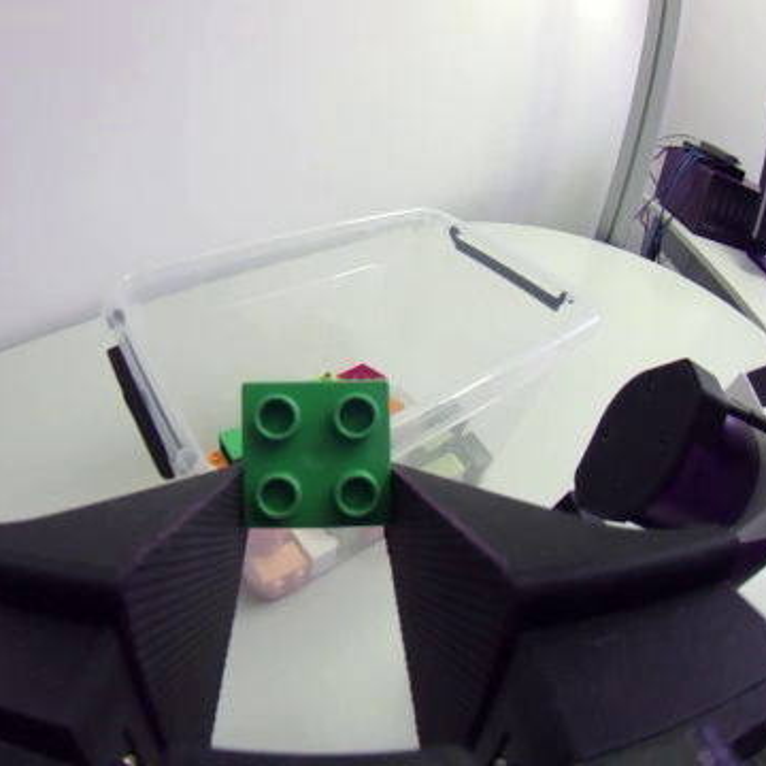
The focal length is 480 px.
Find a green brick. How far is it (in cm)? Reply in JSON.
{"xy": [320, 452], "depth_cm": 9.7}
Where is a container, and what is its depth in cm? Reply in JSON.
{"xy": [484, 350], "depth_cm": 38.7}
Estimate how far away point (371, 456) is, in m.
0.097
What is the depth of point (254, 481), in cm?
9.7
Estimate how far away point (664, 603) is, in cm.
3.7
